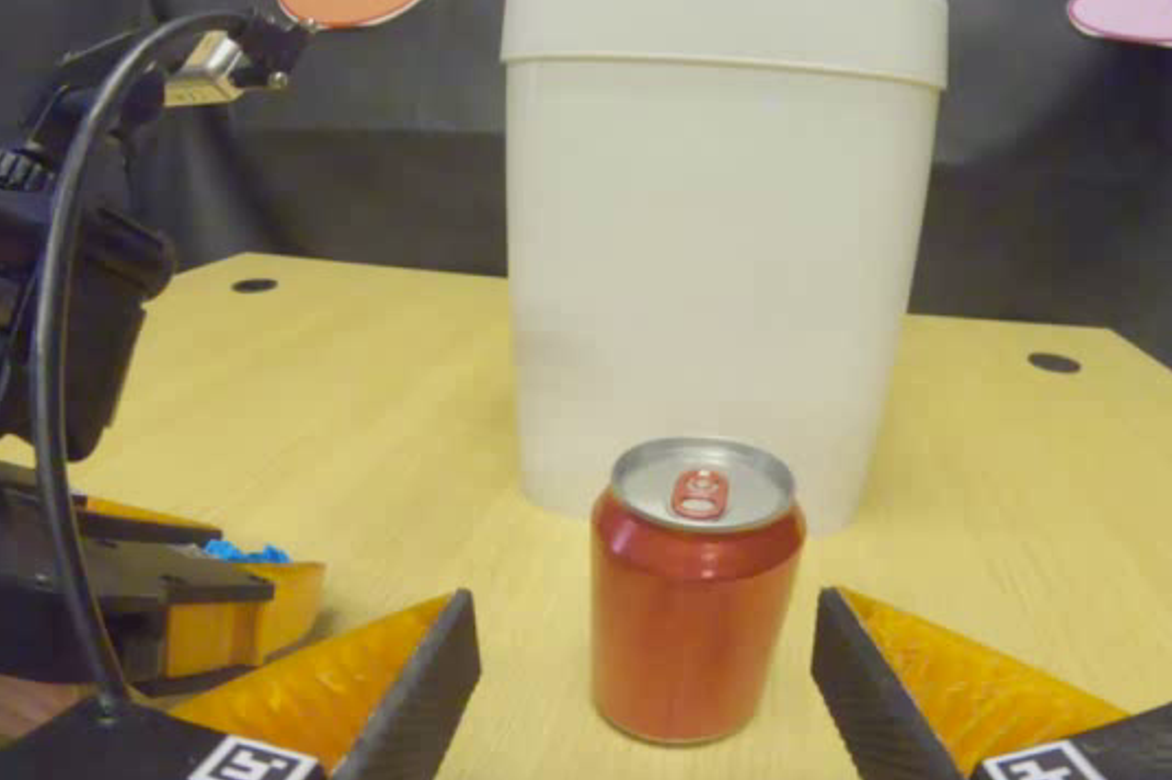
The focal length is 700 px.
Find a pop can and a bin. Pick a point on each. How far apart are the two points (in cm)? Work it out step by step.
Pop can: pixel (695, 586), depth ≈ 17.4 cm
Bin: pixel (719, 237), depth ≈ 29.5 cm
Offset in the image plane ≈ 11.9 cm
Depth offset = 29.5 − 17.4 = 12.1 cm
Straight-line distance = √(offset in the image plane² + depth offset²) = √(11.9² + 12.1²) = 17.0 cm
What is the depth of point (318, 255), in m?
0.883
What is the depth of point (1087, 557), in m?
0.310
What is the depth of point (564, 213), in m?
0.301
